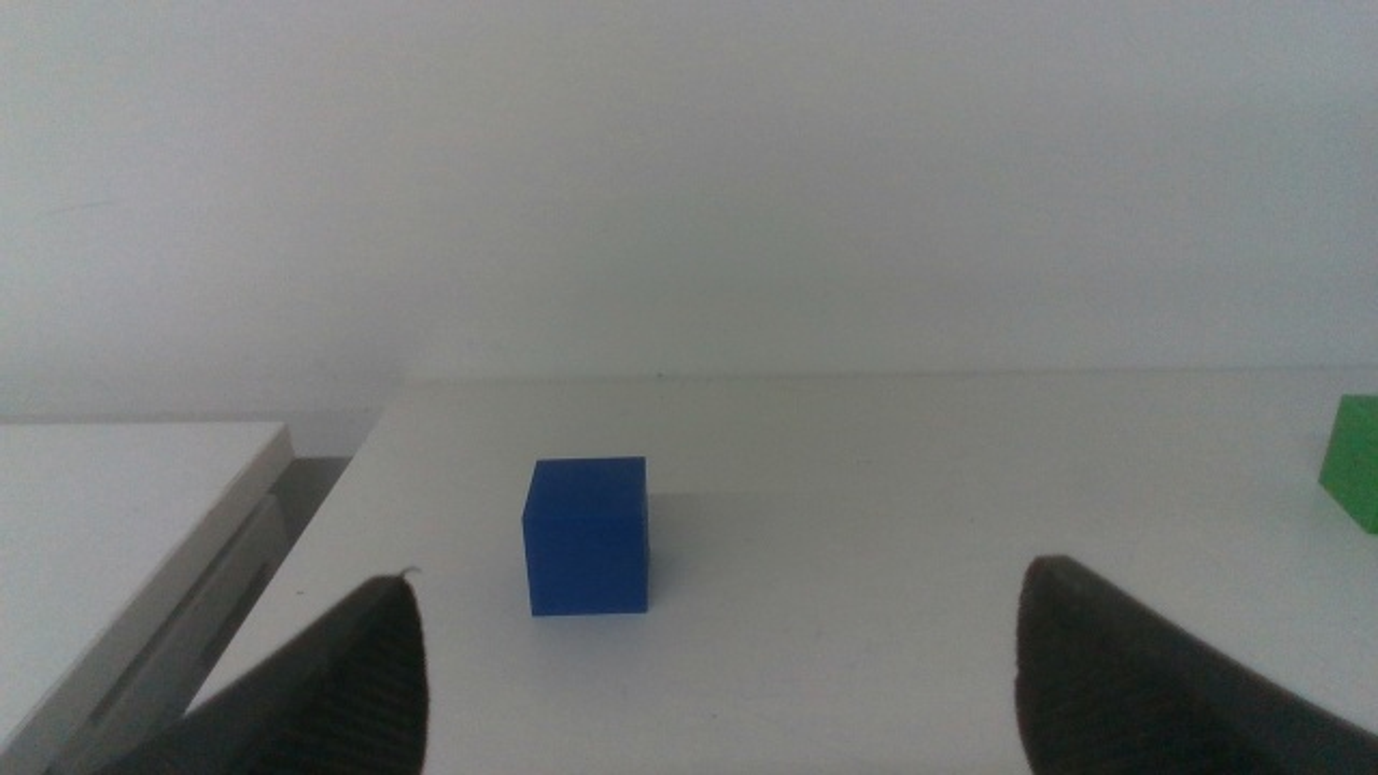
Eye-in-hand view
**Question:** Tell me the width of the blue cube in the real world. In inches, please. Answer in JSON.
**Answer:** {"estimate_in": 2.0}

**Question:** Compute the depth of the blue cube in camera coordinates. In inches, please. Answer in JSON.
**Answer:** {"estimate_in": 16.0}

